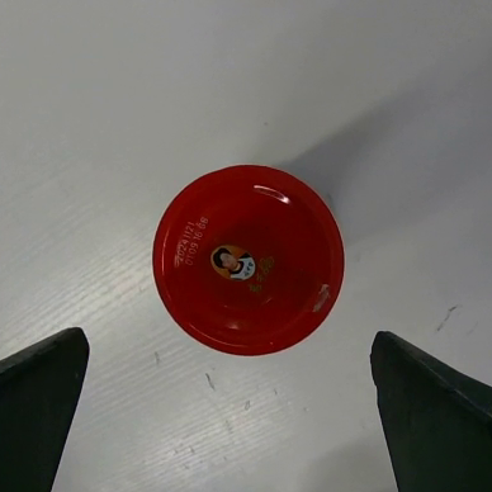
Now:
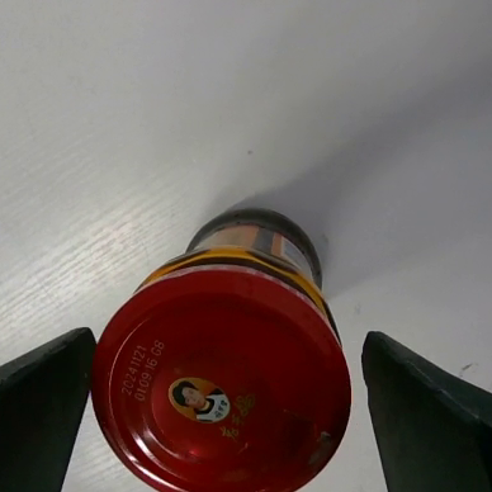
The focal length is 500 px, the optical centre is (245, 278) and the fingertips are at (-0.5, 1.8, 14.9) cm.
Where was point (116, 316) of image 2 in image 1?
[170, 201]
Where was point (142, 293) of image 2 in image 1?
[190, 185]
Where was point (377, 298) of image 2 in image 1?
[374, 250]
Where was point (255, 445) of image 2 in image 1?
[274, 299]
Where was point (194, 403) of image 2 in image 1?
[229, 265]
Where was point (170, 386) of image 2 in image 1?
[211, 252]
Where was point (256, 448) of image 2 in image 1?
[274, 301]
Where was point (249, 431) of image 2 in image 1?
[269, 287]
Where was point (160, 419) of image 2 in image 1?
[203, 280]
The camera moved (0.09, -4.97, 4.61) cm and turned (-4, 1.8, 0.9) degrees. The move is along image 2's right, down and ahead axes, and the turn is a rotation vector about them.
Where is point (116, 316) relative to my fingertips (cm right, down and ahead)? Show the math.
Same point in image 1: (170, 201)
Lens distortion: small
With the camera's turn undone = (170, 201) rotated by (4, -1.8, -0.9) degrees = (151, 166)
Shift in y = 166 − 316 = -150 px
Pixels from centre = 166 − 278 = -112 px
Depth = (focal length × move down − pixels from centre × move ahead) ÷ shift = (500 × (-4.97) − (-112) × 4.61) ÷ (-150) = (-2485 − (-516.32)) ÷ (-150) = -1968.68 ÷ (-150) = 13.1 cm
Right of the camera = (x − centre x) × depth ÷ focal length = (116 − 245) × 13.1 ÷ 500 = -3.4 cm
Down from the camera = (y − centre y) × depth ÷ focal length = (316 − 278) × 13.1 ÷ 500 = 1.0 cm
Offset = (right, down, depth) − fingertips = (-3.4, 1.0, 13.1) − (-0.5, 1.8, 14.9) = (-2.9, -0.8, -1.8) cm
Between the fingers? no
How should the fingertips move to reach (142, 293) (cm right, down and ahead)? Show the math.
Same point in image 1: (190, 185)
Lens distortion: small
With the camera's turn undone = (190, 185) rotated by (4, -1.8, -0.9) degrees = (171, 149)
Shift in y = 149 − 293 = -144 px
Pixels from centre = 149 − 278 = -129 px
Depth = (focal length × move down − pixels from centre × move ahead) ÷ shift = (500 × (-4.97) − (-129) × 4.61) ÷ (-144) = (-2485 − (-594.69)) ÷ (-144) = -1890.31 ÷ (-144) = 13.1 cm
Right of the camera = (x − centre x) × depth ÷ focal length = (142 − 245) × 13.1 ÷ 500 = -2.7 cm
Down from the camera = (y − centre y) × depth ÷ focal length = (293 − 278) × 13.1 ÷ 500 = 0.4 cm
Offset = (right, down, depth) − fingertips = (-2.7, 0.4, 13.1) − (-0.5, 1.8, 14.9) = (-2.2, -1.4, -1.8) cm
Between the fingers? no
